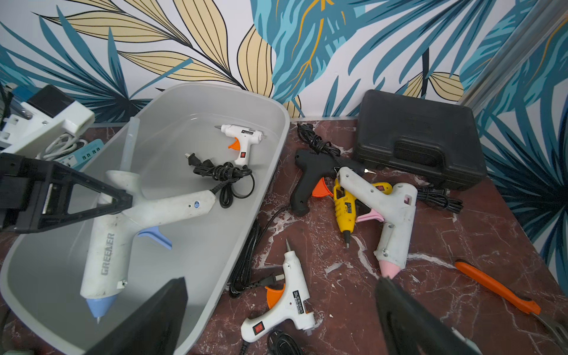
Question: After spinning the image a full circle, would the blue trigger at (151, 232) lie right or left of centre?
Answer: Left.

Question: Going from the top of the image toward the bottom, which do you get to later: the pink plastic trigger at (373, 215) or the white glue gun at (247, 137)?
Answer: The pink plastic trigger.

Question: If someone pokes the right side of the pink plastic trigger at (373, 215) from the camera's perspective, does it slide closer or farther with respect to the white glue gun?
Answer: Closer.

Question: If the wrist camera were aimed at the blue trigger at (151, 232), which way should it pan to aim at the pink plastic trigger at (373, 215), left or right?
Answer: Right.

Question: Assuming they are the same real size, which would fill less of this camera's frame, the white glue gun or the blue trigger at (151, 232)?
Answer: The white glue gun.

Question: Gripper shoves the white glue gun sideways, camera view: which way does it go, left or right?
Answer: Left.

